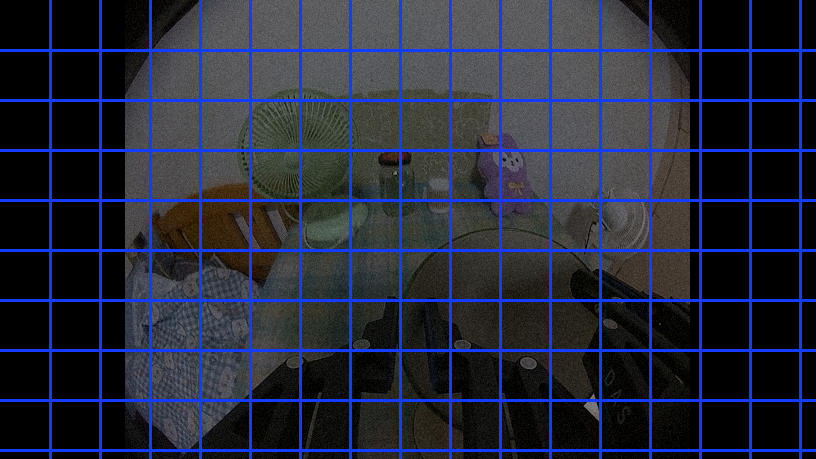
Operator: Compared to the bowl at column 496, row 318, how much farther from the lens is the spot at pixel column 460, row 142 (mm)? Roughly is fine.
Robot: 380
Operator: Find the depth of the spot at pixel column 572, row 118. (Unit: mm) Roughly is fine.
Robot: 448
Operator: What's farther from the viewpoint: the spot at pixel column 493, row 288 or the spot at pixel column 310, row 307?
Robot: spot at pixel column 310, row 307
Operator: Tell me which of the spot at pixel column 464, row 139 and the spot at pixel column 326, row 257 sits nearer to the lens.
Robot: spot at pixel column 326, row 257
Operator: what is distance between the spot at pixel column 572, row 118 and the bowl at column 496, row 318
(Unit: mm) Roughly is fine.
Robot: 709
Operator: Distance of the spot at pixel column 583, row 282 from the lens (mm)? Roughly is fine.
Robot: 98
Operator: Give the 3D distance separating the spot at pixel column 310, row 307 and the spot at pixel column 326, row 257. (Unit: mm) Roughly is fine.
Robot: 116
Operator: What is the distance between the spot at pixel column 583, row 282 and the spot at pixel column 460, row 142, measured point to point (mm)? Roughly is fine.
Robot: 522
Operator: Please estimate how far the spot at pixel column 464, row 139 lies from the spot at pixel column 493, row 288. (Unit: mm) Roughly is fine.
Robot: 497
